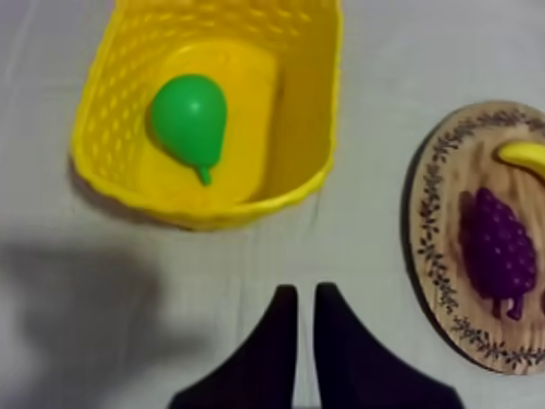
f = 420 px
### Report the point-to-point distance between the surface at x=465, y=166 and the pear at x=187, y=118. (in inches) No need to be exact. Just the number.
12

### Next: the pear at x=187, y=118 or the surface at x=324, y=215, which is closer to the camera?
pear at x=187, y=118

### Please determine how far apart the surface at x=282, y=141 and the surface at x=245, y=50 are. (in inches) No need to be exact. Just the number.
5

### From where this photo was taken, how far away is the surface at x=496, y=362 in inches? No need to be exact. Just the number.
15

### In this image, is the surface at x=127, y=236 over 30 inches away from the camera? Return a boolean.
false

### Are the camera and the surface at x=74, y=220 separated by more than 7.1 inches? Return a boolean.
true

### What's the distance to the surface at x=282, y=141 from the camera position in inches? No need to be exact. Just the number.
15

